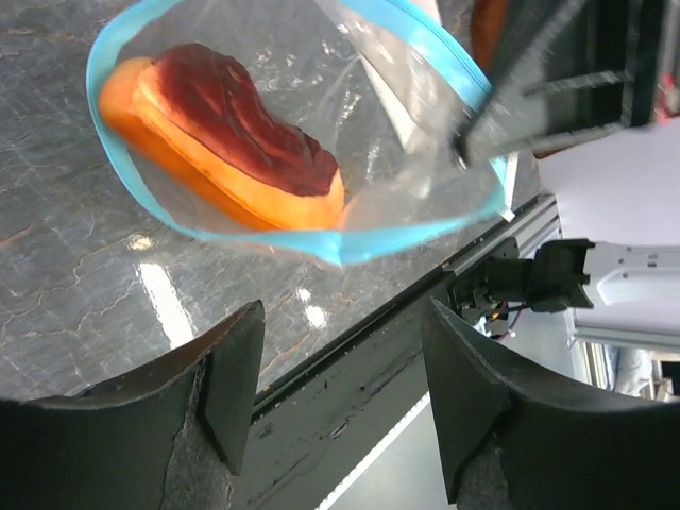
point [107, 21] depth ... 28.2 centimeters.
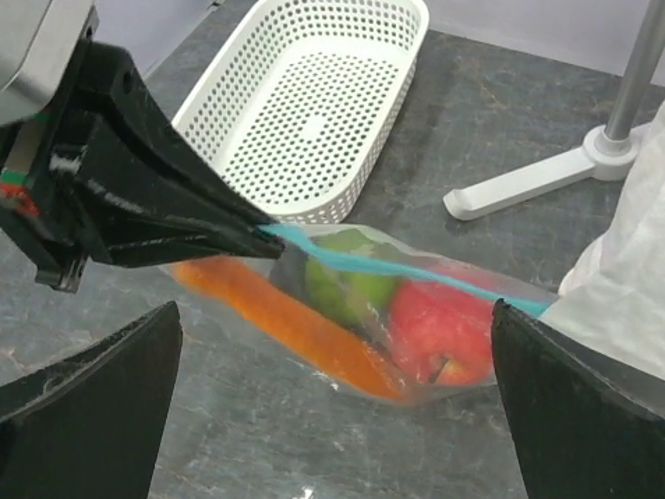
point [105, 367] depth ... 10.2 centimeters.
